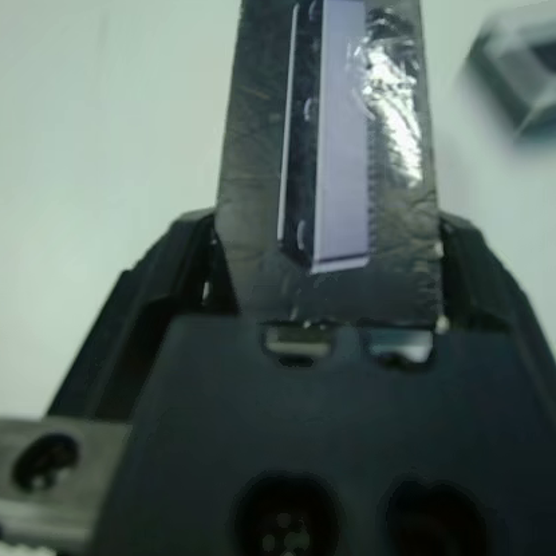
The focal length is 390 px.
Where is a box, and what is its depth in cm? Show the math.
Pixel: (328, 217)
Edge pixels: (223, 149), (430, 145)
Apparent size = sqrt((430 - 223)^2 + (149 - 145)^2) = 207 px
Actual size: about 5.2 cm
Depth = focal length * actual size / apparent size = 390 * 5.2 / 207 = 9.8 cm
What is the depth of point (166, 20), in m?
0.172
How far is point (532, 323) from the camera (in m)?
0.076
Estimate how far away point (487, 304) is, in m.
0.078
